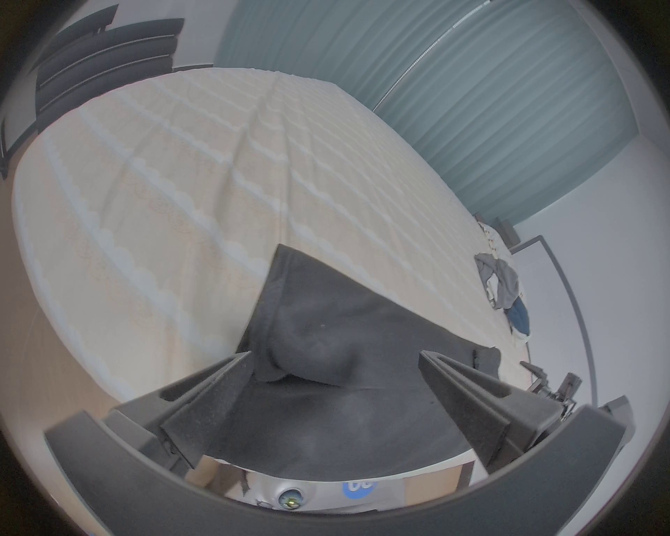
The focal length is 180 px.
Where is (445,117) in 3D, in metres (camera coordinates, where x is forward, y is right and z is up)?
(0.953, 0.826, 1.110)

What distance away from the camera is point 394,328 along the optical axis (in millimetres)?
195

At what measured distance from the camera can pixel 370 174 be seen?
373mm

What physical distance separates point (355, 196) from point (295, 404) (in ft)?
0.966

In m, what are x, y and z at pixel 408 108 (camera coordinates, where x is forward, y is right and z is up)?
(0.995, 0.548, 1.177)

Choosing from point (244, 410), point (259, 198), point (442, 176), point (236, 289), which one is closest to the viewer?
point (244, 410)

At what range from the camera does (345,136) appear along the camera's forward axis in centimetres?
40.9

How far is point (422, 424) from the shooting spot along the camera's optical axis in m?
0.168

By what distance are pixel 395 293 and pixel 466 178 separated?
163.9 cm

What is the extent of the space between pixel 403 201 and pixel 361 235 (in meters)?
0.232

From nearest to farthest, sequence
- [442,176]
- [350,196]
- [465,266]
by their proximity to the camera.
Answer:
[350,196]
[465,266]
[442,176]

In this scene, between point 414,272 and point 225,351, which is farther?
point 414,272

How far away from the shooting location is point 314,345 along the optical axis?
13.5cm

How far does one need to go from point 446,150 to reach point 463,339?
150.0 centimetres

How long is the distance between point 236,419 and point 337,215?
246mm

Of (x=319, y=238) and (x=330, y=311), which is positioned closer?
(x=330, y=311)

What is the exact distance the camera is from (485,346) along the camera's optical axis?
37.0 centimetres

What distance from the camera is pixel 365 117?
0.683 meters

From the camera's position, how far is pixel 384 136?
0.670 metres

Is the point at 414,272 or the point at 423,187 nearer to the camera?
the point at 414,272

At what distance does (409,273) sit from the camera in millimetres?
286

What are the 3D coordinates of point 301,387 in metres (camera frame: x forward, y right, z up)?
(0.118, -0.023, -0.088)

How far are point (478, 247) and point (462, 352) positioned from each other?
76.0 centimetres
